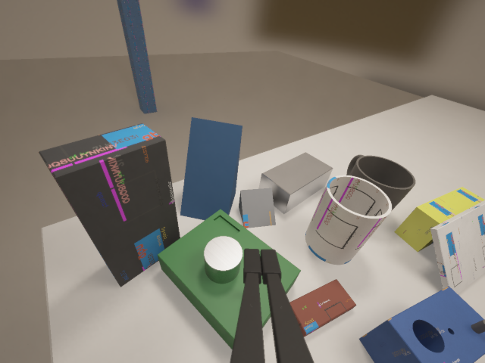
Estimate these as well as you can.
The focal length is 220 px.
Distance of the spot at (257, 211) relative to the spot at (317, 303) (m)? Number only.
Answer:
0.12
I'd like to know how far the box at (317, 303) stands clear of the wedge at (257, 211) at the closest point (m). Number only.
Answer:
0.09
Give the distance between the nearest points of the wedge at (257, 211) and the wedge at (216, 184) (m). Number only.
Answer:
0.01
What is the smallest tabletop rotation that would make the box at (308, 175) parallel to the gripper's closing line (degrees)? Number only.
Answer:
42
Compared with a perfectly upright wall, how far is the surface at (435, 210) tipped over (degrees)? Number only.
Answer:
90
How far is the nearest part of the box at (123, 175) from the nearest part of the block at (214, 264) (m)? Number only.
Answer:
0.01
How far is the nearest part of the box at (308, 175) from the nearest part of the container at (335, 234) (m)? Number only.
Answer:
0.04
